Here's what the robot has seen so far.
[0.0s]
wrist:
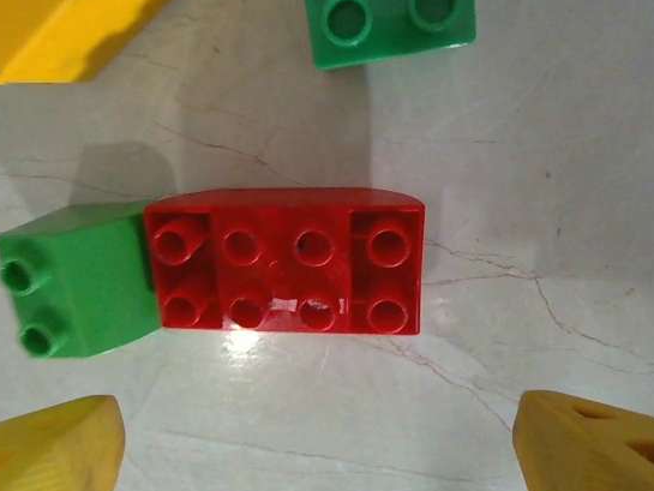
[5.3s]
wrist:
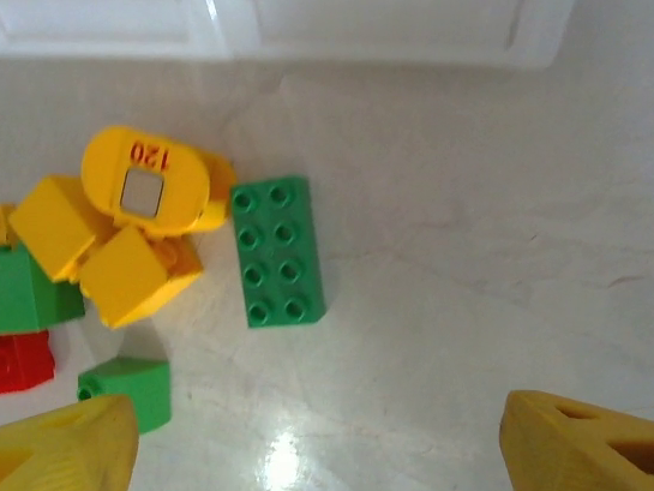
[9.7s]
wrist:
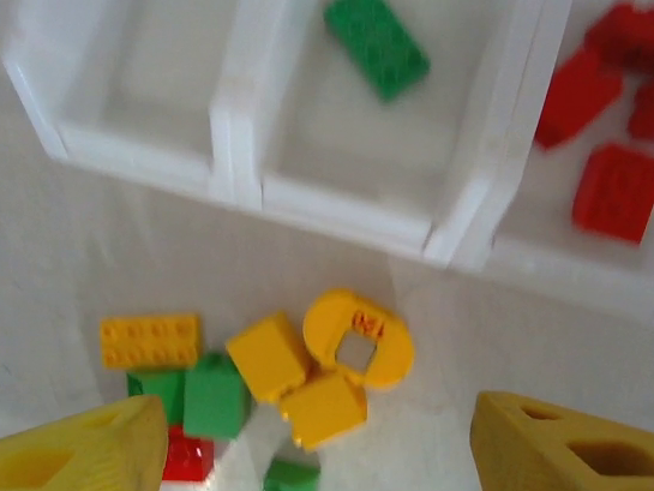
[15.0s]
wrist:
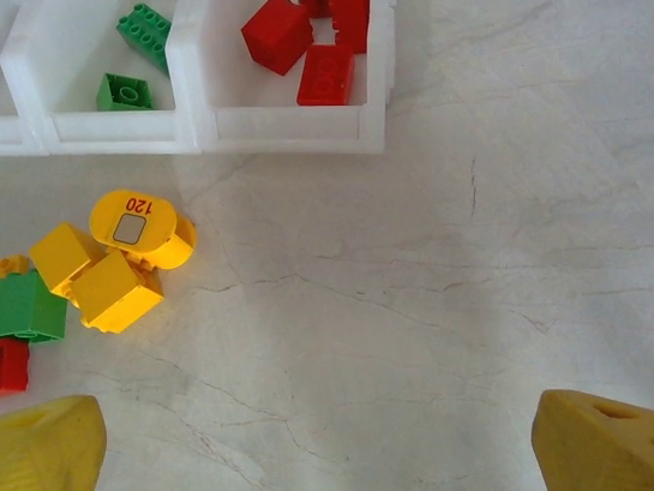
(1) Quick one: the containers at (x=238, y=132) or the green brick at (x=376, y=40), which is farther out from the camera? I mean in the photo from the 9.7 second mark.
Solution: The green brick.
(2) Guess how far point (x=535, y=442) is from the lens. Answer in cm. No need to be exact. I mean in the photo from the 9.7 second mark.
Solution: 7cm.
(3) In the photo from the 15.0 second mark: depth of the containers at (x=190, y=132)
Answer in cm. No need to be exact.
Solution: 30cm.
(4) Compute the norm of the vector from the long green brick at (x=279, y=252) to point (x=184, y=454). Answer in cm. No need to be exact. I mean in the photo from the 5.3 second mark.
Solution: 12cm.
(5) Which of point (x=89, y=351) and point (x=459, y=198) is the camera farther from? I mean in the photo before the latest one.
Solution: Point (x=89, y=351).
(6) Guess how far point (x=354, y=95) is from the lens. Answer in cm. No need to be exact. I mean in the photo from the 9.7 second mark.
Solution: 29cm.
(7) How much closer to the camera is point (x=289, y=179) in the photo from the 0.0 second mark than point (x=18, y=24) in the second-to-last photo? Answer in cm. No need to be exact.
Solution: 10cm.
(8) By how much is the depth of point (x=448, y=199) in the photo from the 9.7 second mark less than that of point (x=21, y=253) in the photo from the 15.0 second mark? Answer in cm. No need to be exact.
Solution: 9cm.
